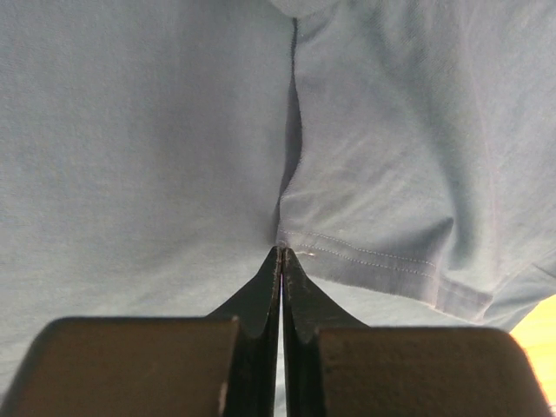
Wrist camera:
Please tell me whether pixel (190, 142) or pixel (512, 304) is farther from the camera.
pixel (512, 304)

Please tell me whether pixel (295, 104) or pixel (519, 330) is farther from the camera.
pixel (519, 330)

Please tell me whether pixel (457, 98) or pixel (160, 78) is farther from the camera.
pixel (457, 98)

